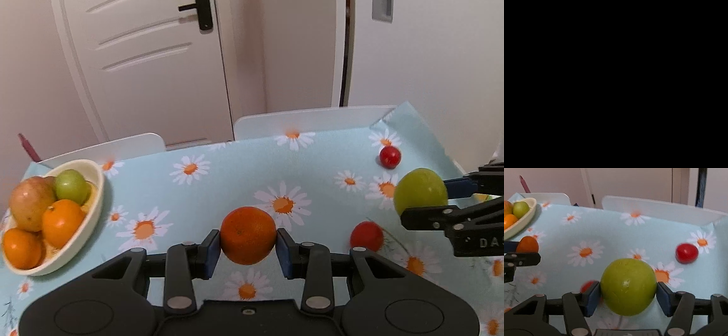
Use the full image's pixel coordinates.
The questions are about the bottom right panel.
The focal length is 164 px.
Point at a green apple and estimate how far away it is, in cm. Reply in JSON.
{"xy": [628, 286], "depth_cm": 12.0}
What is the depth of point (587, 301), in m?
0.098
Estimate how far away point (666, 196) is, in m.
1.215
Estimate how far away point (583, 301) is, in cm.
9.8
